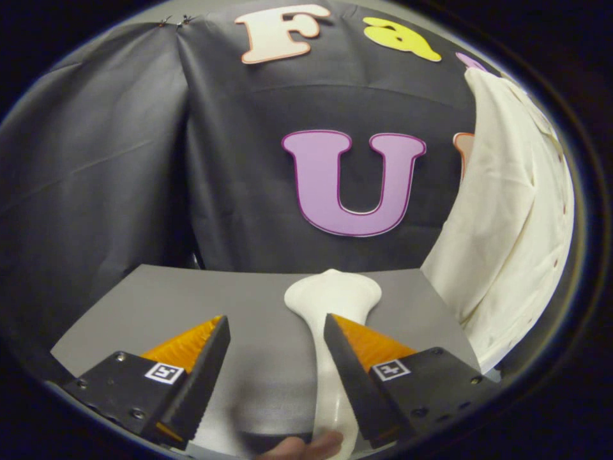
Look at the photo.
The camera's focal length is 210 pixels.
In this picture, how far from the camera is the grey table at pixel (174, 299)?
About 9.1 in from the camera.

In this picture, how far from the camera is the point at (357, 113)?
About 15.6 in from the camera.

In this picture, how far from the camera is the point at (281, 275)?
About 11.7 in from the camera.

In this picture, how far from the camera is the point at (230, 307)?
About 9.0 in from the camera.

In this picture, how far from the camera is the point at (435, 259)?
About 10.2 in from the camera.

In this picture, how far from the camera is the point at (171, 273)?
About 11.4 in from the camera.

